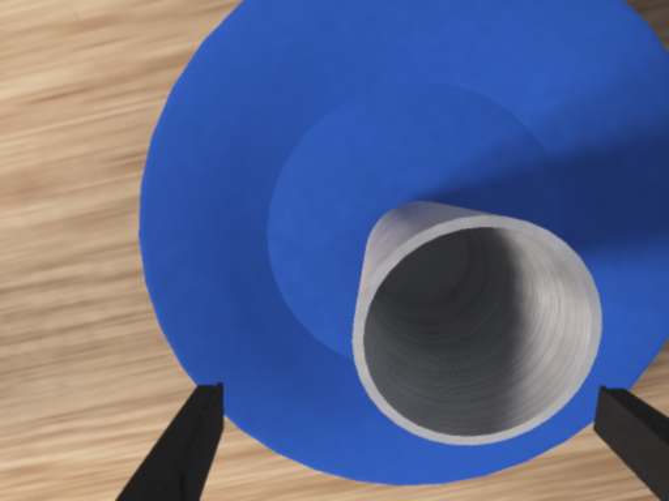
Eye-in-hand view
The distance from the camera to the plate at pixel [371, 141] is 20.6 centimeters.
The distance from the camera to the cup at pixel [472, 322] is 19.1 centimeters.
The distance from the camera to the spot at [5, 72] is 20.0 centimeters.
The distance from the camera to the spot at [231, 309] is 21.6 centimeters.
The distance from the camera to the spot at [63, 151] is 20.9 centimeters.
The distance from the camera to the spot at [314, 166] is 20.8 centimeters.
